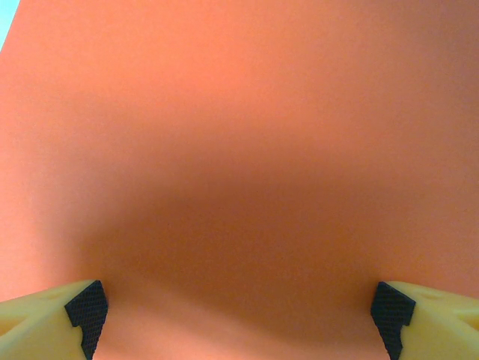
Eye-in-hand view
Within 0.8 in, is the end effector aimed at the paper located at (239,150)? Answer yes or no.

no

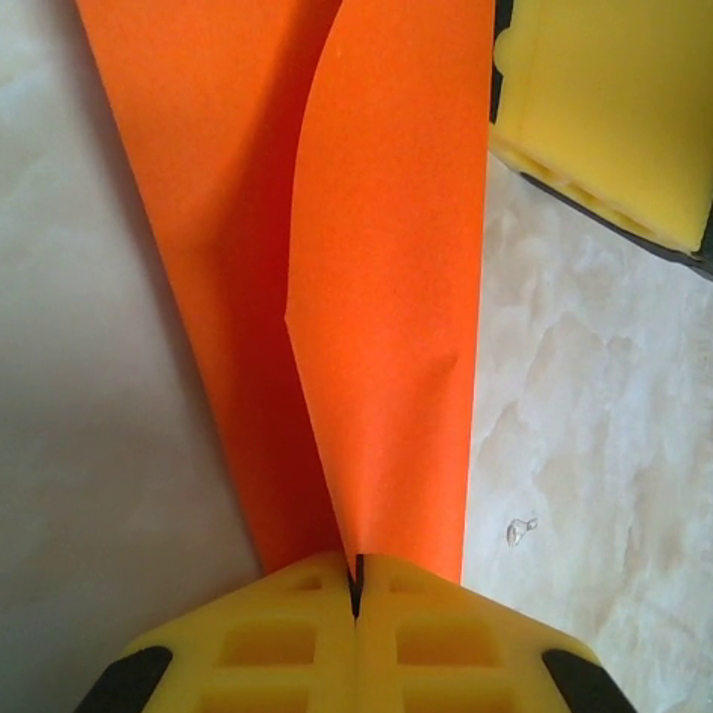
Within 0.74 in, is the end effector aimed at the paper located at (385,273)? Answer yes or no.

no

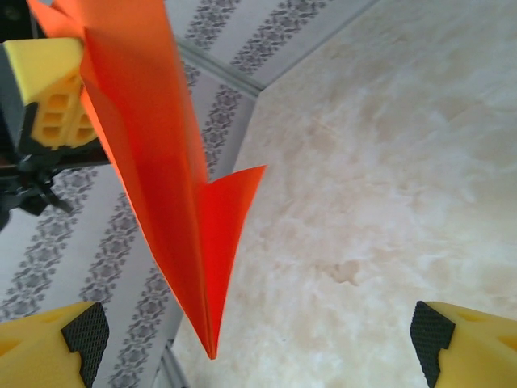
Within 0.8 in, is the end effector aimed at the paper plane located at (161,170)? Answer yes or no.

no

